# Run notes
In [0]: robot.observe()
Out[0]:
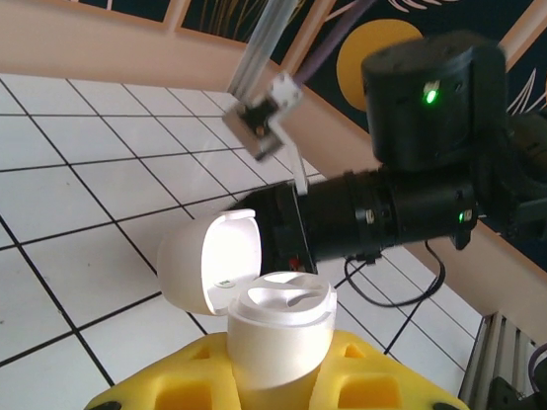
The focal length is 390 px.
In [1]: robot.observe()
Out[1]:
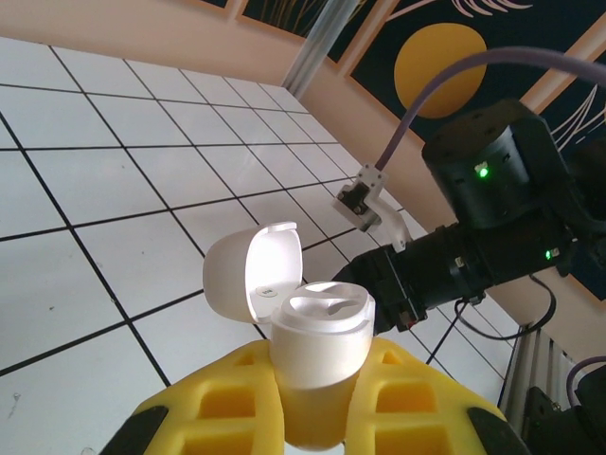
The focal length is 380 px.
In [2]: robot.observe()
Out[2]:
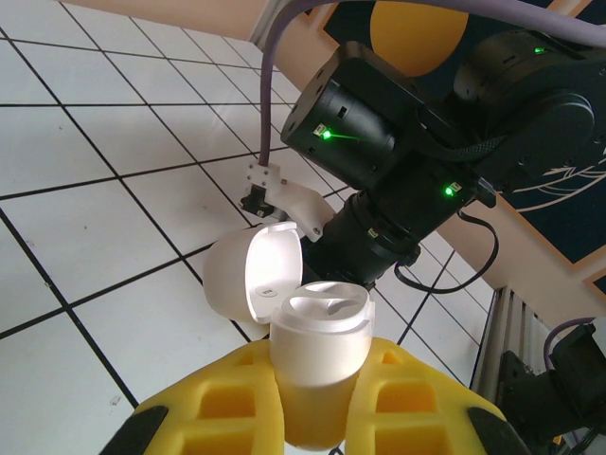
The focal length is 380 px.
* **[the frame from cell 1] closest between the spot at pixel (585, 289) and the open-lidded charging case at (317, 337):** the open-lidded charging case at (317, 337)
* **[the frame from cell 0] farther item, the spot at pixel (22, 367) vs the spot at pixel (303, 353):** the spot at pixel (22, 367)
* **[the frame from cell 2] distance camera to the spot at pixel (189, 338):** 28.5 cm
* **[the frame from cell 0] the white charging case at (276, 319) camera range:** 7.1 cm
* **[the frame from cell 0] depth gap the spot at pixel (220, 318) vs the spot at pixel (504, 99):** 18.4 cm
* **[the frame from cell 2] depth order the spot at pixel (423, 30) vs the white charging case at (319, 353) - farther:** the spot at pixel (423, 30)
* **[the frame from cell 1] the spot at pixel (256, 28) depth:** 71.0 cm
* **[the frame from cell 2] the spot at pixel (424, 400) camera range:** 7.0 cm
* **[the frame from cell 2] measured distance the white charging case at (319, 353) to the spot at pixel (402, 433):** 2.0 cm
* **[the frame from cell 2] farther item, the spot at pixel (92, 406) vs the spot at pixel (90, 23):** the spot at pixel (90, 23)
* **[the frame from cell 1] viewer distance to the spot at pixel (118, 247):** 33.0 cm
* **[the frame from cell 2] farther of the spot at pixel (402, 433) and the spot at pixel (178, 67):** the spot at pixel (178, 67)
